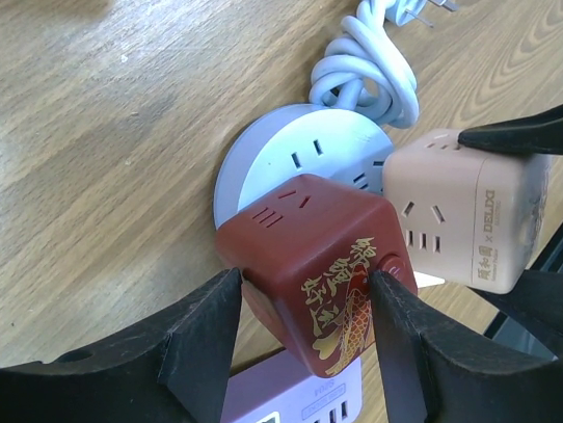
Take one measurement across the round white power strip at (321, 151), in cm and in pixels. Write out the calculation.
Real size ~ 8.5 cm
Edge pixels: (219, 173), (388, 138)
Apparent size = sqrt((388 - 219)**2 + (173 - 138)**2) = 173 px
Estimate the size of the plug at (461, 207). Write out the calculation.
Real size ~ 6.6 cm
Edge pixels: (385, 186), (540, 230)
Apparent size = sqrt((540 - 385)**2 + (230 - 186)**2) = 161 px
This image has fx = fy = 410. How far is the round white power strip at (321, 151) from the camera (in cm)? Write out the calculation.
Depth = focal length * real size / apparent size = 410 * 8.5 / 173 = 20.1 cm
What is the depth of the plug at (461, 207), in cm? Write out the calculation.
Depth = focal length * real size / apparent size = 410 * 6.6 / 161 = 16.8 cm
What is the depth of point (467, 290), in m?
0.34
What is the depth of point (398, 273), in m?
0.16
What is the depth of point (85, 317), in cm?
18.0
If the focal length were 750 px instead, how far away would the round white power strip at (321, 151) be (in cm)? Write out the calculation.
Depth = focal length * real size / apparent size = 750 * 8.5 / 173 = 36.8 cm
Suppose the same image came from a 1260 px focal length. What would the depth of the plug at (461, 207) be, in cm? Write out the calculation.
Depth = focal length * real size / apparent size = 1260 * 6.6 / 161 = 51.7 cm
